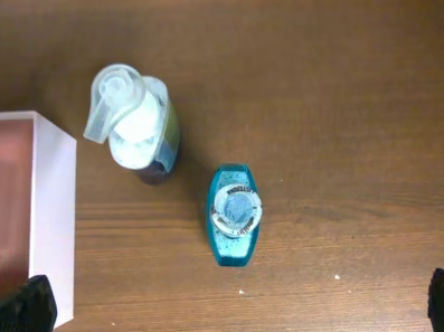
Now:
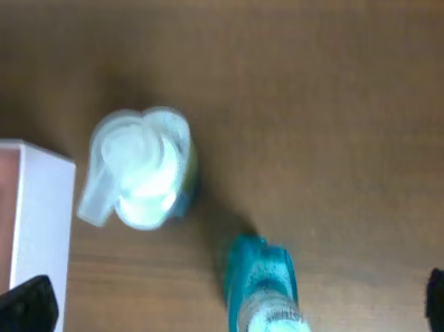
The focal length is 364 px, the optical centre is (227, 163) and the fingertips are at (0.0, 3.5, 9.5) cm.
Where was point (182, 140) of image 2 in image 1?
[163, 97]
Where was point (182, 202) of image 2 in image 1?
[166, 152]
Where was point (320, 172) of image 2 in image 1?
[282, 130]
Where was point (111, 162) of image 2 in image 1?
[106, 97]
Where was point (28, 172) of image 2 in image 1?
[40, 138]
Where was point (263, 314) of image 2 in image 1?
[224, 189]
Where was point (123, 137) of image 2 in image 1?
[115, 78]
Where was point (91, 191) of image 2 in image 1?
[92, 118]
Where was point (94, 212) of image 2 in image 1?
[95, 133]
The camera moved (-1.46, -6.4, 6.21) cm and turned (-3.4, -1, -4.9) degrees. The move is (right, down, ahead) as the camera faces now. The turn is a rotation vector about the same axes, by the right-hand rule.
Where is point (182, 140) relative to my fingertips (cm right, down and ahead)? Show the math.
Same point in image 1: (163, 97)
Lens distortion: small
Without the rotation = (163, 97) rotated by (3.4, 1, 4.9) degrees = (176, 70)
Shift in y = 70 - 140 = -70 px
Pixels from centre = 70 - 163 = -93 px
Depth = (focal length · move down - pixels from centre · move ahead) / shift = (364 · (-6.4) - (-93) · 6.21) / (-70) = (-2329.6 - (-577.53)) / (-70) = -1752.07 / (-70) = 25.0 cm
Right of the camera = (x - centre x) · depth / focal length = (182 - 227) · 25.0 / 364 = -3.1 cm
Down from the camera = (y - centre y) · depth / focal length = (140 - 163) · 25.0 / 364 = -1.6 cm
From the fingertips = (right, down, depth) - fingertips = (-3.1, -1.6, 25.0) - (0.0, 3.5, 9.5) = (-3.1, -5.1, 15.5) cm
Between the fingers? no
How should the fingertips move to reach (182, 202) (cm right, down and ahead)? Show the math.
Same point in image 1: (166, 152)
Lens distortion: small
Without the rotation = (166, 152) rotated by (3.4, 1, 4.9) degrees = (174, 125)
Shift in y = 125 - 202 = -77 px
Pixels from centre = 125 - 163 = -38 px
Depth = (focal length · move down - pixels from centre · move ahead) / shift = (364 · (-6.4) - (-38) · 6.21) / (-77) = (-2329.6 - (-235.98)) / (-77) = -2093.62 / (-77) = 27.2 cm
Right of the camera = (x - centre x) · depth / focal length = (182 - 227) · 27.2 / 364 = -3.4 cm
Down from the camera = (y - centre y) · depth / focal length = (202 - 163) · 27.2 / 364 = 2.9 cm
From the fingertips = (right, down, depth) - fingertips = (-3.4, 2.9, 27.2) - (0.0, 3.5, 9.5) = (-3.4, -0.6, 17.7) cm
Between the fingers? no
